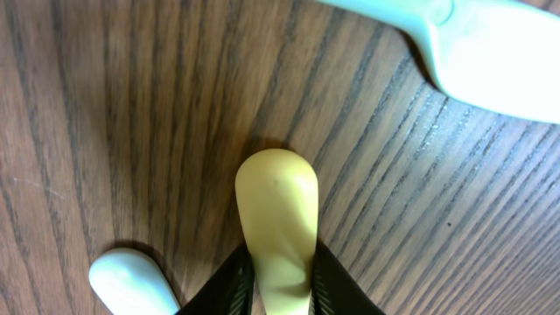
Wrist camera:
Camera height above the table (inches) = 2.8
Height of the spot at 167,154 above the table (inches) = 0.0
